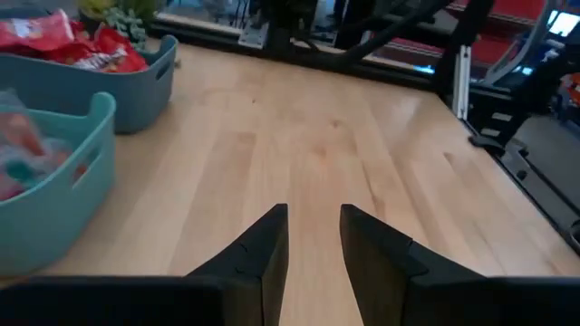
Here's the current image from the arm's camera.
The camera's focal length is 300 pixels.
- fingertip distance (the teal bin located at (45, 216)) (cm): 17.3
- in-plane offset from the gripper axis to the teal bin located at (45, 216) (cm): left by 16.0 and down by 3.4
